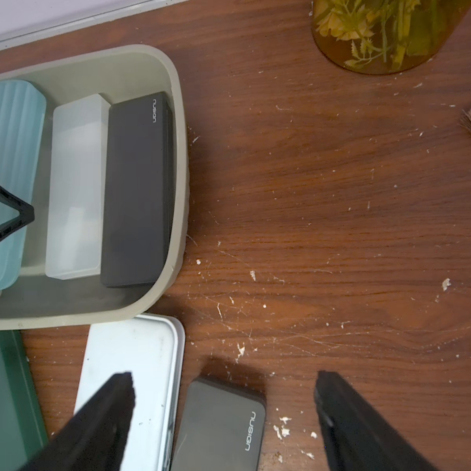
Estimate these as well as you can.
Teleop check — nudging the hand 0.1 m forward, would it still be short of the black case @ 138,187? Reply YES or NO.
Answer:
YES.
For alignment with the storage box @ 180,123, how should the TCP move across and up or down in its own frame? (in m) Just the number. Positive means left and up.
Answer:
0.030, 0.067
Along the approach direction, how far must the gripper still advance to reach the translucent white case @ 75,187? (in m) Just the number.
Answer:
0.228
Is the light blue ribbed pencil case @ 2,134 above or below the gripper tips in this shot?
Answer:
Above.
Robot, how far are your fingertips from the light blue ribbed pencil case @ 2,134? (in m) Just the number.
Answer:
0.342
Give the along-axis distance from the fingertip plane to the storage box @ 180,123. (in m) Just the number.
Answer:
0.202
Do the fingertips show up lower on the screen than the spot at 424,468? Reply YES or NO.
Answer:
NO.
